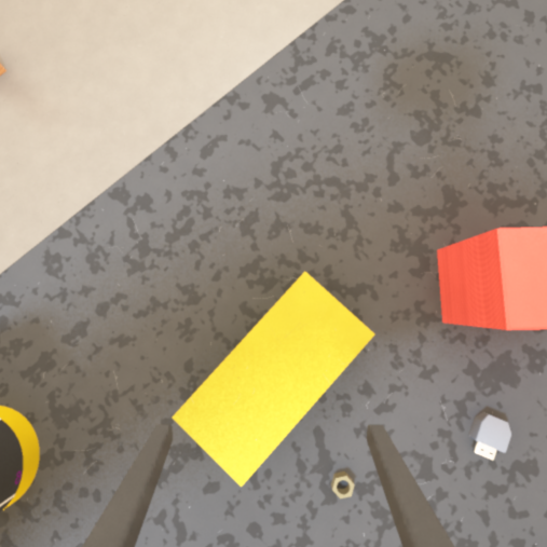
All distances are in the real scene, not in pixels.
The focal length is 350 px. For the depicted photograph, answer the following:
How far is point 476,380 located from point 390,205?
13.6 cm

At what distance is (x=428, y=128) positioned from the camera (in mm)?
257

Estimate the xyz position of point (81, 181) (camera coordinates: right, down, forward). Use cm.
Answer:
(-64.2, -30.8, 115.4)

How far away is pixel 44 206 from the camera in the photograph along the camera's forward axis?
3.774 ft

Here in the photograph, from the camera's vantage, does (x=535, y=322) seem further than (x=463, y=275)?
No

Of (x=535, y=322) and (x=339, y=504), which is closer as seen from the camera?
(x=535, y=322)

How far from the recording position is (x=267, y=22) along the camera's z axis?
118.5 centimetres

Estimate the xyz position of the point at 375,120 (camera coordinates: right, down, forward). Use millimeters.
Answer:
(78, -116, 259)

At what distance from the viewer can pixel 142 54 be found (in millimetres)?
1189

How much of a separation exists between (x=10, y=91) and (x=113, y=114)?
0.381m

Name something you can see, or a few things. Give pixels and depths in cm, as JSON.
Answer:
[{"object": "nut", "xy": [342, 491], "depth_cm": 23.3}, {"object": "plug", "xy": [490, 435], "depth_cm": 22.7}, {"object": "block", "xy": [273, 378], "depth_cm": 21.2}]

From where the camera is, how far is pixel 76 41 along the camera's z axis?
1201mm

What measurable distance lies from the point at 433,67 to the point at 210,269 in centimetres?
22.9

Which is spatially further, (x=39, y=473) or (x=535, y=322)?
(x=39, y=473)

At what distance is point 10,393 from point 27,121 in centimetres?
129.1

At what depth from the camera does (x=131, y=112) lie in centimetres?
117.1

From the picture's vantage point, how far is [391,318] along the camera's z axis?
0.804 ft

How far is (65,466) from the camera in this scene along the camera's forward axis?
0.244 metres
